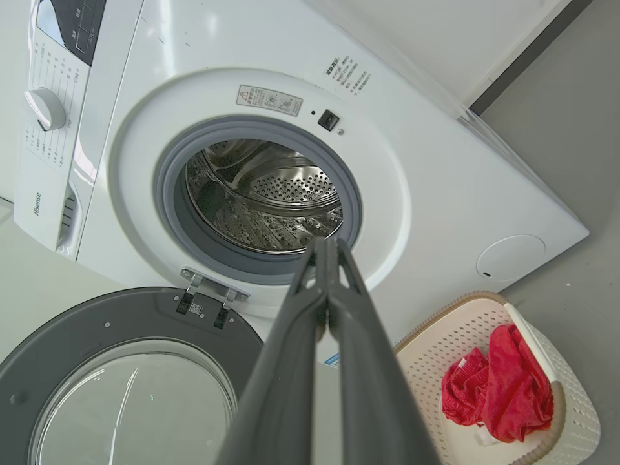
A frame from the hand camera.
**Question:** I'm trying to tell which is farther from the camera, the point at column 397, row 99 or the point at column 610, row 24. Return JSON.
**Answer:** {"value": "point at column 610, row 24"}

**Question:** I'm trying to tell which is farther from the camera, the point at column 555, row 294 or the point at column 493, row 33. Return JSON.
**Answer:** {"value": "point at column 493, row 33"}

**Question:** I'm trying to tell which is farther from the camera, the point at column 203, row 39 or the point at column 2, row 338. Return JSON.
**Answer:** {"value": "point at column 2, row 338"}

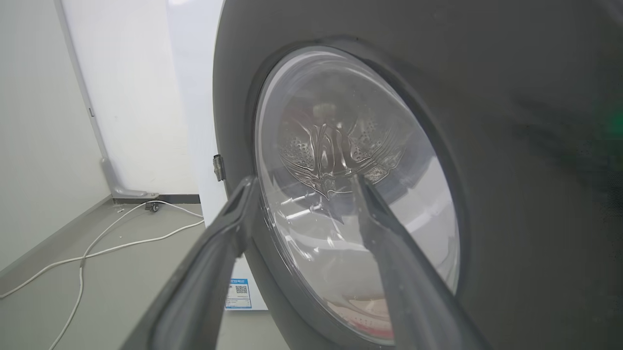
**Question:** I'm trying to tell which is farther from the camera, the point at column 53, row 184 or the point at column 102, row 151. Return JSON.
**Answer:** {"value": "point at column 102, row 151"}

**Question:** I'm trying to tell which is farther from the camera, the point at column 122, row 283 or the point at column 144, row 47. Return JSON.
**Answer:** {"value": "point at column 144, row 47"}

